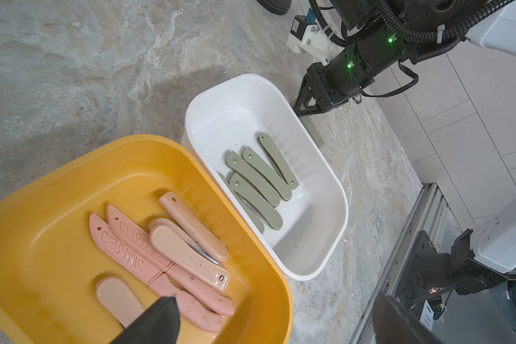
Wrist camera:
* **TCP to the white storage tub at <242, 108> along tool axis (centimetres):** 30.5
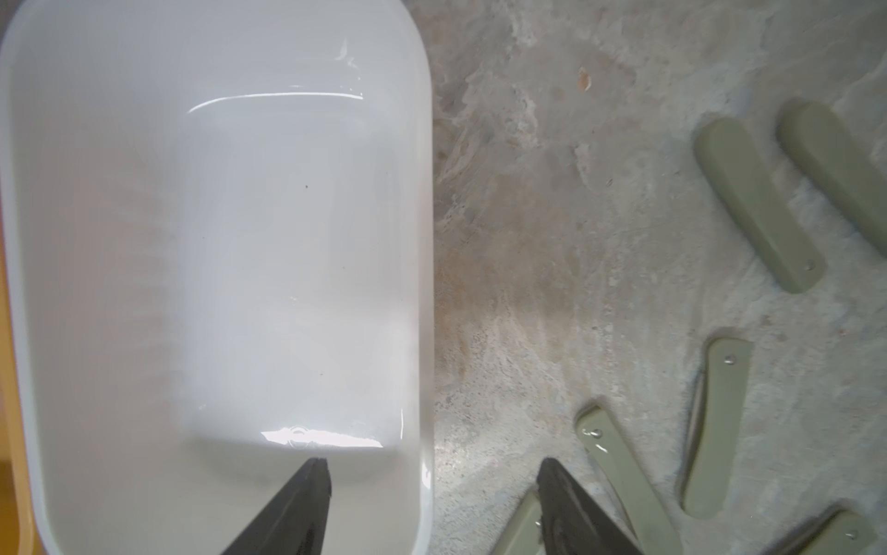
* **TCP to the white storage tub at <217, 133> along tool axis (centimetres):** 13.4
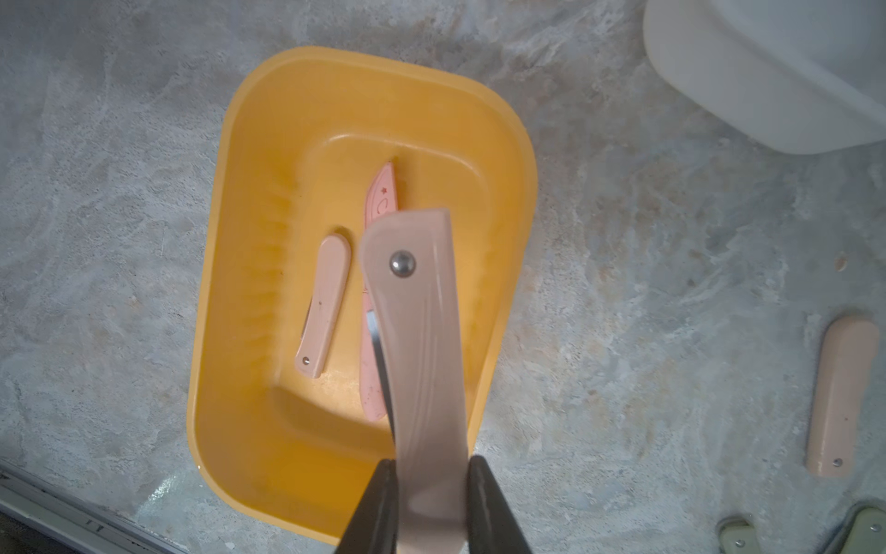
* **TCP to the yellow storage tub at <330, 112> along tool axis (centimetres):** 15.7
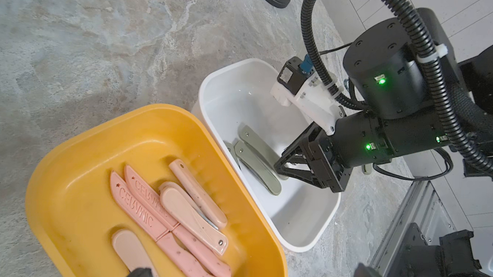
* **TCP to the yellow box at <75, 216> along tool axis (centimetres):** 11.1
